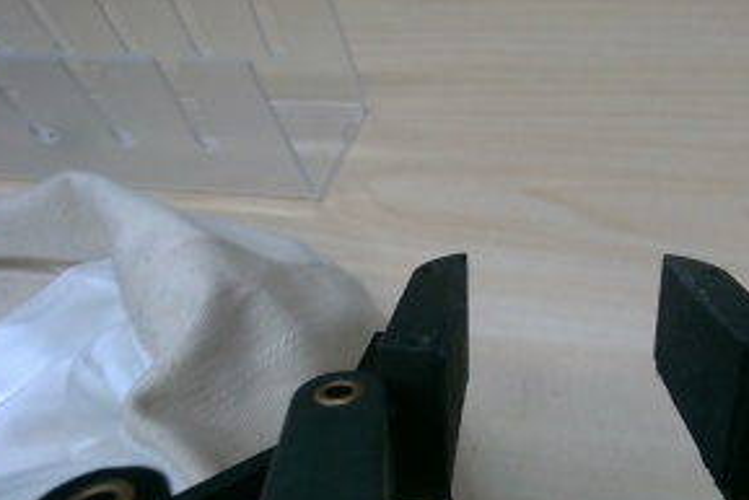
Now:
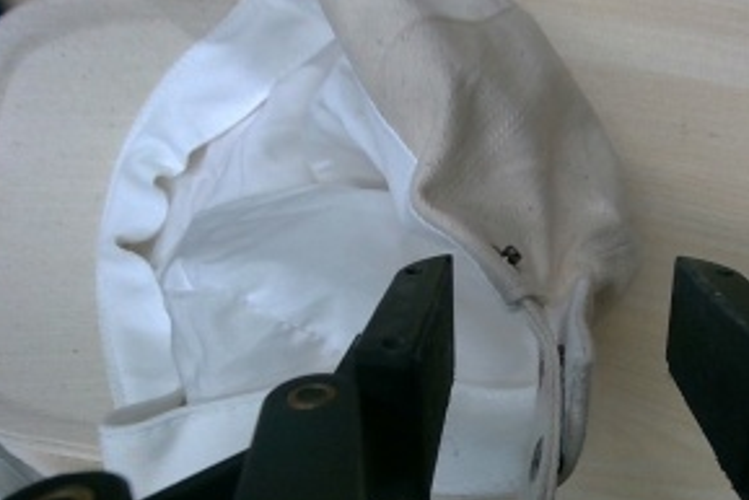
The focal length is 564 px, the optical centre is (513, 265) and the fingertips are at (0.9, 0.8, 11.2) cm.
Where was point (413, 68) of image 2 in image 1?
[176, 280]
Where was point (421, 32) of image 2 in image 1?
[195, 247]
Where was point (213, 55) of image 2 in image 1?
[5, 337]
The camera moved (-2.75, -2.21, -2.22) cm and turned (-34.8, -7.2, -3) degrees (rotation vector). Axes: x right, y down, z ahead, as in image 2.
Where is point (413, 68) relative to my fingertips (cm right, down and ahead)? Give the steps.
In image 1: (176, 280)
Lens distortion: small
With the camera's turn undone = (176, 280) rotated by (34.8, 7.2, 3) degrees = (222, -112)
Shift in x = 222 - 413 = -191 px
Pixels from centre = 222 - 513 = -291 px
Depth = (focal length × move right - pixels from centre × move ahead) / shift = (564 × (-2.75) - (-291) × (-2.22)) / (-191) = (-1551 - 646.02) / (-191) = -2197.02 / (-191) = 11.5 cm
Right of the camera = (x - centre x) × depth / focal length = (413 - 513) × 11.5 / 564 = -2.0 cm
Down from the camera = (y - centre y) × depth / focal length = (68 - 265) × 11.5 / 564 = -4.0 cm
From the fingertips = (right, down, depth) - fingertips = (-2.0, -4.0, 11.5) - (0.9, 0.8, 11.2) = (-2.9, -4.8, 0.3) cm
Between the fingers? no
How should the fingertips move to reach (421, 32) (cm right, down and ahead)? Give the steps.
In image 1: (195, 247)
Lens distortion: small
With the camera's turn undone = (195, 247) rotated by (34.8, 7.2, 3) degrees = (232, -158)
Shift in y = -158 - 32 = -190 px
Pixels from centre = -158 - 265 = -423 px
Depth = (focal length × move down - pixels from centre × move ahead) / shift = (564 × (-2.21) - (-423) × (-2.22)) / (-190) = (-1246.44 - 939.06) / (-190) = -2185.5 / (-190) = 11.5 cm
Right of the camera = (x - centre x) × depth / focal length = (421 - 513) × 11.5 / 564 = -1.9 cm
Down from the camera = (y - centre y) × depth / focal length = (32 - 265) × 11.5 / 564 = -4.8 cm
From the fingertips = (right, down, depth) - fingertips = (-1.9, -4.8, 11.5) - (0.9, 0.8, 11.2) = (-2.8, -5.6, 0.3) cm
Between the fingers? no
